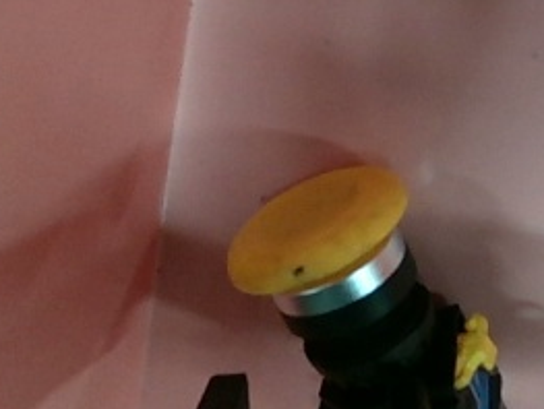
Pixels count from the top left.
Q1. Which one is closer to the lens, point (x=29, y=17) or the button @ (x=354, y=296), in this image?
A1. Point (x=29, y=17).

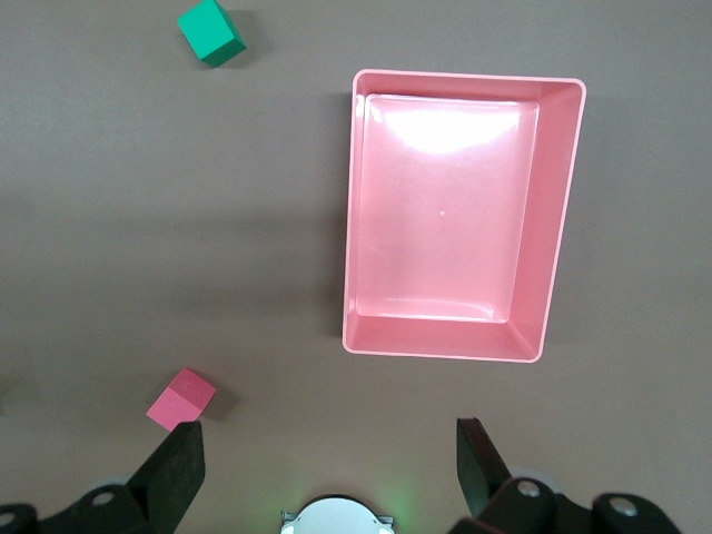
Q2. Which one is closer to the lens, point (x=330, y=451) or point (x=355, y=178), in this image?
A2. Point (x=355, y=178).

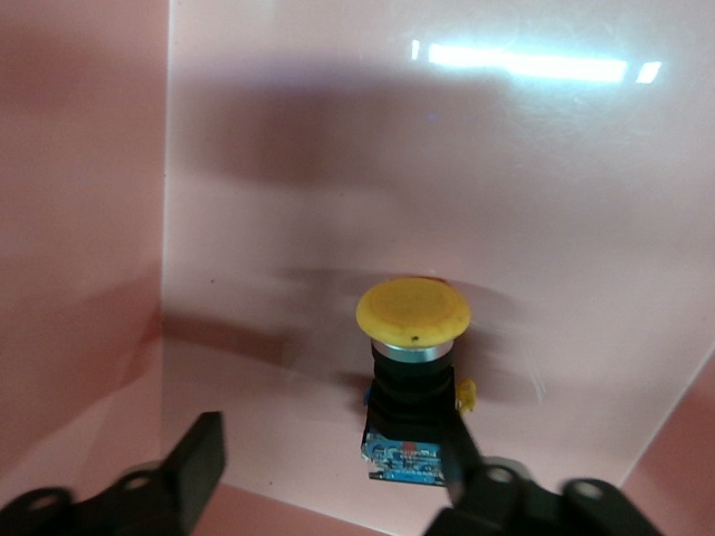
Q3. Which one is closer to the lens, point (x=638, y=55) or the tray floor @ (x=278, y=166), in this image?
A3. Point (x=638, y=55).

